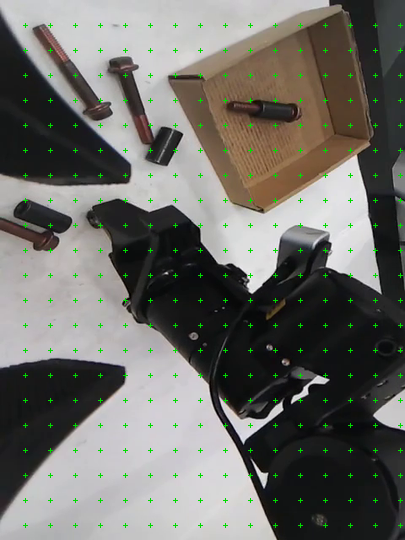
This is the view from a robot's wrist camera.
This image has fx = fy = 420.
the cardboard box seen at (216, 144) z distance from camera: 14in
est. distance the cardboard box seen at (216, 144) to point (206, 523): 20in
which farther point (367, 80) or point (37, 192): point (367, 80)
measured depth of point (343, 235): 22in
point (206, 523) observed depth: 22in
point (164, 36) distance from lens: 13in
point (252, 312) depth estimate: 10in
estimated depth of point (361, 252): 23in
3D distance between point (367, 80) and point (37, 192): 15in
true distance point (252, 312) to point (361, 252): 15in
